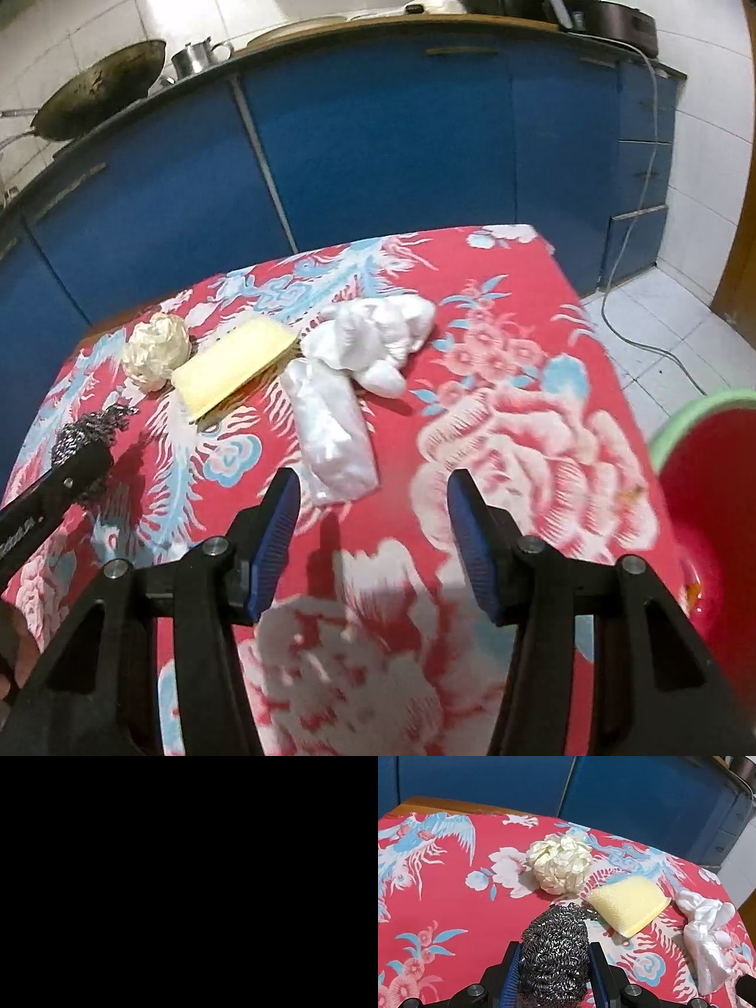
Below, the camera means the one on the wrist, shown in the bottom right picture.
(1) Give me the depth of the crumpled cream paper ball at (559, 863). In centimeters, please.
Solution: It's roughly 18.0 centimeters from the lens.
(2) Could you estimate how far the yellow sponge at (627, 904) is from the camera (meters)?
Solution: Somewhere near 0.194 meters.
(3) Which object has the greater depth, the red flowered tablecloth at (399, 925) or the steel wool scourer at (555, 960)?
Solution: Looks like the red flowered tablecloth.
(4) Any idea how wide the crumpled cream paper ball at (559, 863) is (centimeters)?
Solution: It's about 5.7 centimeters across.
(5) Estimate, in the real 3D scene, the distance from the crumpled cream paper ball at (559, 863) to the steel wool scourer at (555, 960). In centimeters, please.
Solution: About 9.6 centimeters, straight-line.
